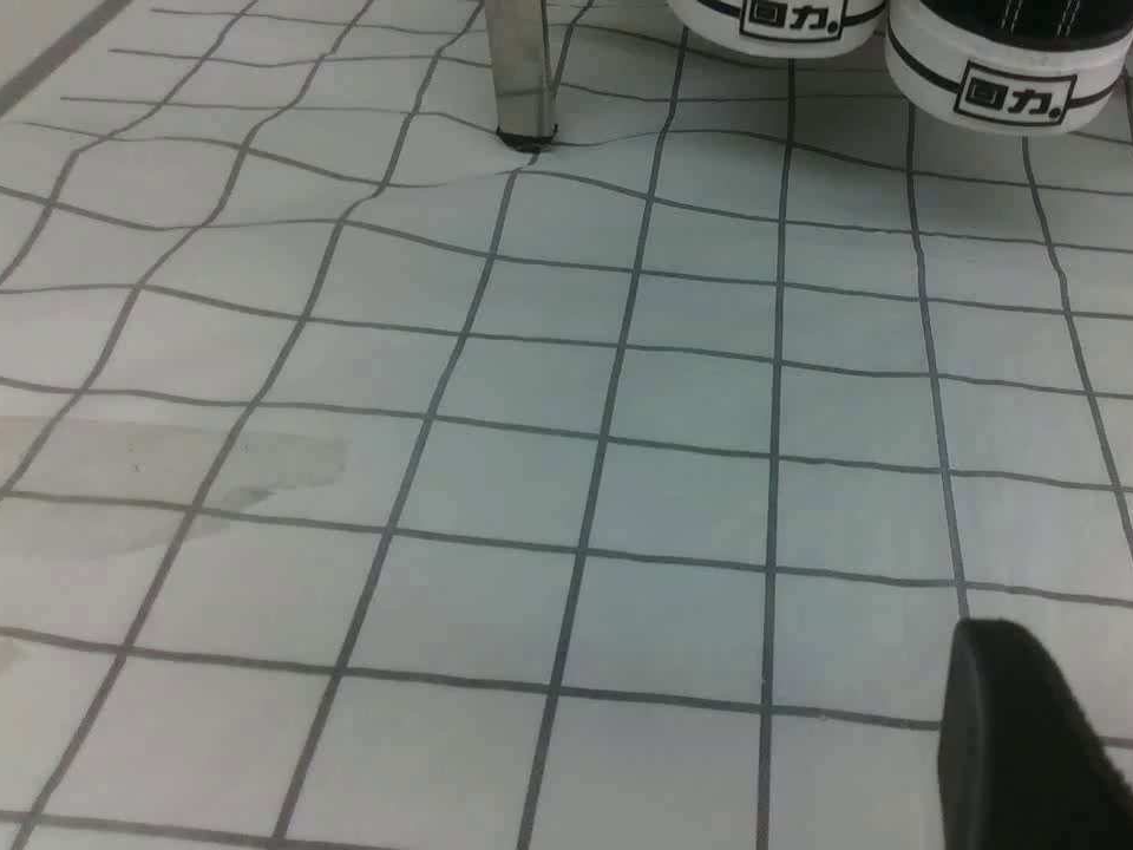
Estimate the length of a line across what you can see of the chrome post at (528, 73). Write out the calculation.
Physical size ~ 2.2 cm
Endpoints: (493, 78), (553, 71)
Size in the image = sqrt((553 - 493)**2 + (78 - 71)**2) = 60 px
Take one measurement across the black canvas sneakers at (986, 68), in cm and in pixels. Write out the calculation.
Physical size ~ 7.3 cm
Endpoints: (888, 68), (1122, 68)
Size in the image = 1122 - 888 = 234 px
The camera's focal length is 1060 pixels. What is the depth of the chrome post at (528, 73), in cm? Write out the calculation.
Distance = focal length * physical size / size in the image = 1060 * 2.2 / 60 = 38.9 cm
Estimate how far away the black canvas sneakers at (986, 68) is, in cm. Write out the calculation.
Distance = focal length * physical size / size in the image = 1060 * 7.3 / 234 = 33.1 cm
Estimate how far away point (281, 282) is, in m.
0.34
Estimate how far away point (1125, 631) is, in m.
0.26
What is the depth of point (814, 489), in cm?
28.7
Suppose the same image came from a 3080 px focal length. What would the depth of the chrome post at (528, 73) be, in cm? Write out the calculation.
Distance = focal length * physical size / size in the image = 3080 * 2.2 / 60 = 112.9 cm
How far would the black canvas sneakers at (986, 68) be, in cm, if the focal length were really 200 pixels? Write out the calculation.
Distance = focal length * physical size / size in the image = 200 * 7.3 / 234 = 6.2 cm
